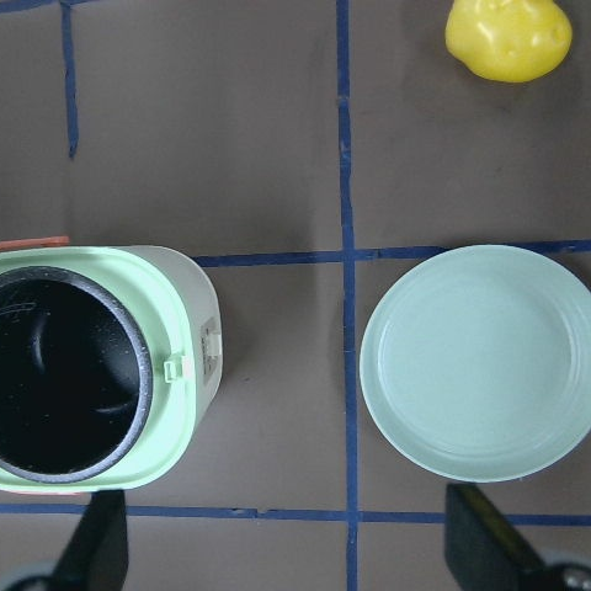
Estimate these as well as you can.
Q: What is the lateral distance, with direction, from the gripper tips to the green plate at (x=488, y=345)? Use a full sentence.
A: The arm's lateral step to align the jaws with the green plate at (x=488, y=345) is 0.197 metres to the right.
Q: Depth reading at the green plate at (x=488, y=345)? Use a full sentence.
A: The green plate at (x=488, y=345) is at a depth of 0.483 metres.
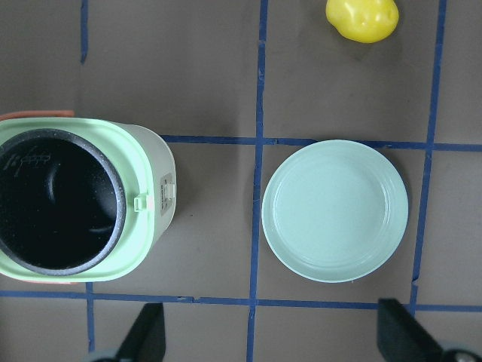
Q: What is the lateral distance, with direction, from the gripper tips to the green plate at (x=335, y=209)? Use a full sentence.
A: The arm's lateral step to align the jaws with the green plate is 0.119 metres to the right.
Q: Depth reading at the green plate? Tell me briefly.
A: The green plate is at a depth of 0.494 metres.
